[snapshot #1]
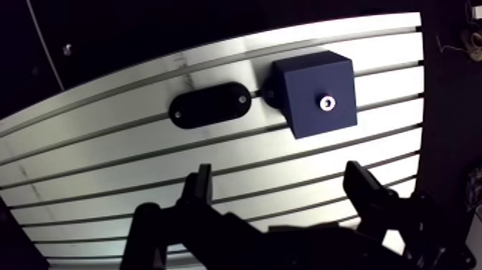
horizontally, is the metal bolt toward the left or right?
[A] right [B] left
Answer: B
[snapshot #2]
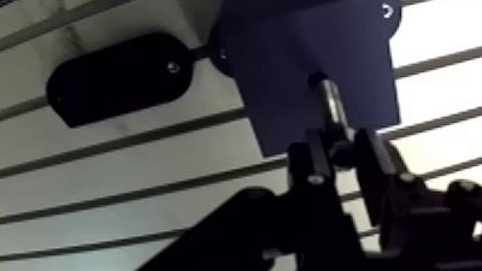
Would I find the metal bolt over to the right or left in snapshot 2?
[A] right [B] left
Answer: A
